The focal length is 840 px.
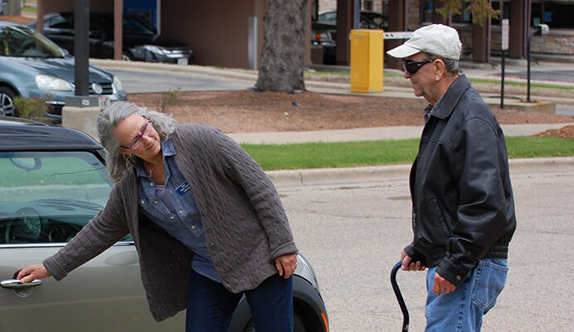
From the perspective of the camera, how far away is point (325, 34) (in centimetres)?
3353

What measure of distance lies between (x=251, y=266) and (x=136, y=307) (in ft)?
2.51

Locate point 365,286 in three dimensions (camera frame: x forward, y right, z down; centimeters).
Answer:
(631, 59, 91)

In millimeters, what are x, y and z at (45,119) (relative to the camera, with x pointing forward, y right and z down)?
(12484, -3597, -697)

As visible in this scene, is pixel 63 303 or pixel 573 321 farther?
pixel 573 321

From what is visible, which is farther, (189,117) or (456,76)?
(189,117)

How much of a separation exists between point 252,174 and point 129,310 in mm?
989

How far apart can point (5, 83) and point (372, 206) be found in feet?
22.7

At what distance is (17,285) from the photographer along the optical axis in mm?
3662

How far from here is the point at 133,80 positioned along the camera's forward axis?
844 inches

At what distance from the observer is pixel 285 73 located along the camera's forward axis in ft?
59.2

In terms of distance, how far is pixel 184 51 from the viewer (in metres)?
27.6

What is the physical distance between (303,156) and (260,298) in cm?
796

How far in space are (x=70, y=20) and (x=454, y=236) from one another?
81.8 ft

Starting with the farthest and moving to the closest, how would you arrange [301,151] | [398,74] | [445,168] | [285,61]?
[398,74] → [285,61] → [301,151] → [445,168]

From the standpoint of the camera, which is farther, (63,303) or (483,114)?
(63,303)

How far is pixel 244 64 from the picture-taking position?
27906mm

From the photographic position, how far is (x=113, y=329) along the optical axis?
12.7 ft

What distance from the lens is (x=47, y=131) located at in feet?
13.9

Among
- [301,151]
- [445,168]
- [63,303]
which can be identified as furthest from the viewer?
[301,151]

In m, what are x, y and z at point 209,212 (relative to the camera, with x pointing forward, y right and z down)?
(3.41, -0.32, 0.19)

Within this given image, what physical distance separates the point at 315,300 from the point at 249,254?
0.85 metres

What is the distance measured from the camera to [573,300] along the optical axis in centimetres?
604
